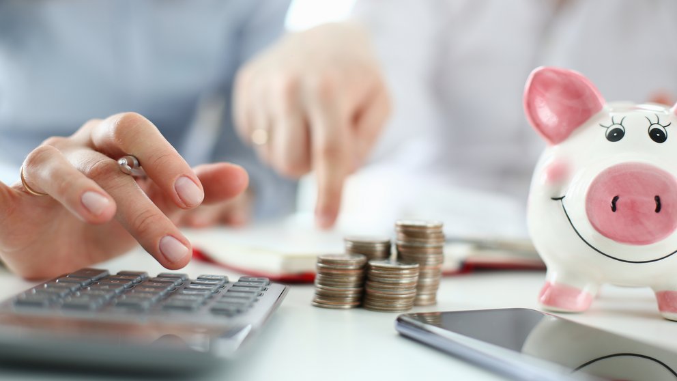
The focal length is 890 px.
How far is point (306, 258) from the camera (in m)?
0.478
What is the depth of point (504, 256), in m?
0.565
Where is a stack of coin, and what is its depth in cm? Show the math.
Position in the image: (423, 255)
Endpoints: (415, 220), (432, 304)
Size in pixels = √((432 − 415)² + (304 − 220)²) = 86 px
Physical size ≈ 4.1 cm
Distance = focal length × physical size / size in pixels = 890 × 4.1 / 86 = 42.4 cm
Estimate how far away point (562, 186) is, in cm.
41.3
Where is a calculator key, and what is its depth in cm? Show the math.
Position in the image: (83, 302)
Endpoints: (61, 304), (105, 300)
Size in pixels = √((105 − 61)² + (304 − 300)²) = 44 px
Physical size ≈ 1.7 cm
Distance = focal length × physical size / size in pixels = 890 × 1.7 / 44 = 34.4 cm
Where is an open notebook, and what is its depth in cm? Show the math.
Position in the image: (307, 244)
Endpoints: (187, 235), (539, 257)
Size in pixels = √((539 − 187)² + (257 − 235)²) = 353 px
Physical size ≈ 22.0 cm
Distance = focal length × physical size / size in pixels = 890 × 22.0 / 353 = 55.5 cm
